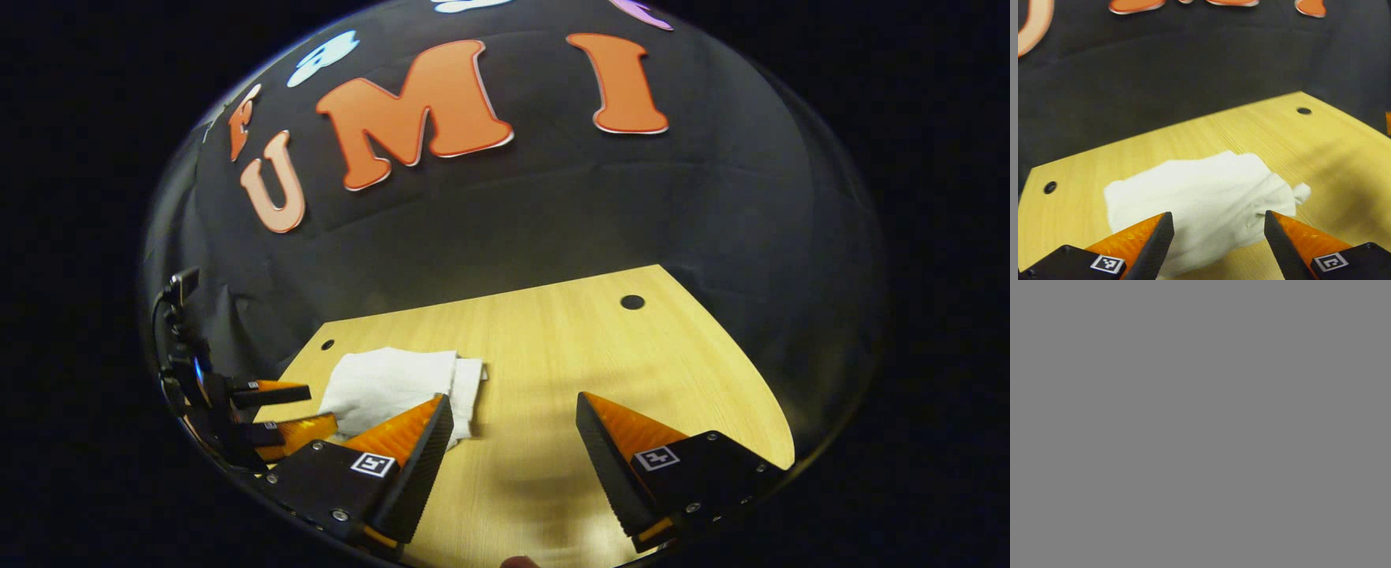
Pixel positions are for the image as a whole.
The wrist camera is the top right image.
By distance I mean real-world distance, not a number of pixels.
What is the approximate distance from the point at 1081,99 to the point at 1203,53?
267mm

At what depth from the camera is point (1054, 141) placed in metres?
0.35

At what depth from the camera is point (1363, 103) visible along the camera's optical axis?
0.47 meters

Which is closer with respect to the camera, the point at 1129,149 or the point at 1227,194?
the point at 1227,194

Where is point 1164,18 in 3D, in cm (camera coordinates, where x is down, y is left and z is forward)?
(-24.5, 7.6, 27.0)

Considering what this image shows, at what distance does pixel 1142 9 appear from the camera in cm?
23.3

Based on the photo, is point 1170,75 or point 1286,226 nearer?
point 1286,226

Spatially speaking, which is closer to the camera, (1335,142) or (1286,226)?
(1286,226)

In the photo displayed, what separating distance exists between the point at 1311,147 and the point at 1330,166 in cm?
6.8

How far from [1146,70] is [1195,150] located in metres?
0.21

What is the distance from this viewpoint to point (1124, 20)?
0.25m

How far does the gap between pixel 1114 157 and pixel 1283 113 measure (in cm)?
45.1

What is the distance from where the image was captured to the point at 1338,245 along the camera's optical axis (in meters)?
0.07

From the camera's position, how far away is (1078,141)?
379 millimetres

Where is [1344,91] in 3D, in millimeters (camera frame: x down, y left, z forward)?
(-183, -461, 483)

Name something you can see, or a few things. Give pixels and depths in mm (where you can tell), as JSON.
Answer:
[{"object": "white trousers", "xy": [1199, 197]}, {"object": "table", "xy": [1253, 132], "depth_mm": 418}]

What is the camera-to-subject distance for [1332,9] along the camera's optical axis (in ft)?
0.99

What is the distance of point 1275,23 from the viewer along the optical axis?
1.099 feet
